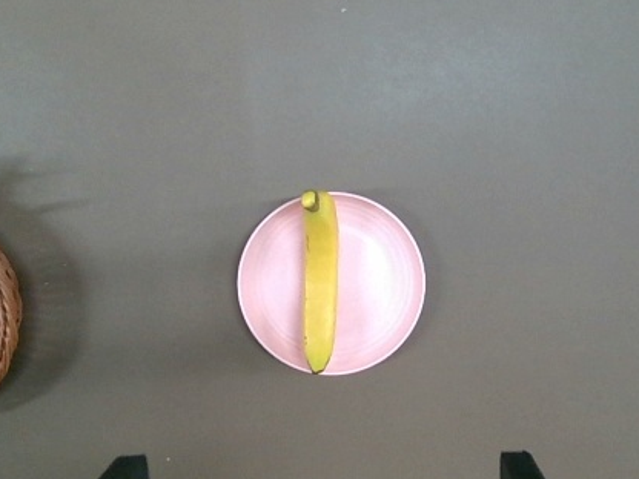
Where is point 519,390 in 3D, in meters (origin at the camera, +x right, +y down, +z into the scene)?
(0.230, 0.173, 0.662)

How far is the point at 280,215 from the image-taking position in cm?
62.3

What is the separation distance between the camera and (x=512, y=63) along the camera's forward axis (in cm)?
61.0

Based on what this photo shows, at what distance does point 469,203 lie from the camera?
633 millimetres

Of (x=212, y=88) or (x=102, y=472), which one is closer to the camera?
(x=212, y=88)

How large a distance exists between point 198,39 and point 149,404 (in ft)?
1.308

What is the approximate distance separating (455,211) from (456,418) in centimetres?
23.9

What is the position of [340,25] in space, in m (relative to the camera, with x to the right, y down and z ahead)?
(0.022, -0.219, 0.610)

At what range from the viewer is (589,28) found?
1.976 feet

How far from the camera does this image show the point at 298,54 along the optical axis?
616mm

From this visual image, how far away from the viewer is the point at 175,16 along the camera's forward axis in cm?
61.5

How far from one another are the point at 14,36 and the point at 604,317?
27.29 inches

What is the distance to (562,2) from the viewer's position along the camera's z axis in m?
0.599

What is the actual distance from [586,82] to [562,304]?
0.243m

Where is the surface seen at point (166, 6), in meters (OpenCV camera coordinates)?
(-0.153, -0.235, 0.613)

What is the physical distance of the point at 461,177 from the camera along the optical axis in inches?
24.77

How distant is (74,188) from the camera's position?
642 millimetres

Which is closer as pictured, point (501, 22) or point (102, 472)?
point (501, 22)

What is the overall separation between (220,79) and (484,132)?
0.281 meters

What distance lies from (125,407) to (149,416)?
2.9cm

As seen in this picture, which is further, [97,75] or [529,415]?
[529,415]
